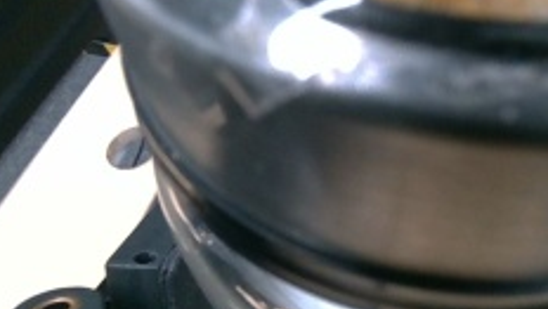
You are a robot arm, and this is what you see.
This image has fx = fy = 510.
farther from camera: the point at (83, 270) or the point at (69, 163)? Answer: The point at (69, 163)
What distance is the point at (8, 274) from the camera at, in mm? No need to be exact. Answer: 435 mm
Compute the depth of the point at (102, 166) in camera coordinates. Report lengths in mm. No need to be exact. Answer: 487 mm
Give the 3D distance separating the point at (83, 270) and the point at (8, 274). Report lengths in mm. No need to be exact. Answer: 62 mm
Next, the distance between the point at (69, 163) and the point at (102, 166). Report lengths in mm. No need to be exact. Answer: 33 mm
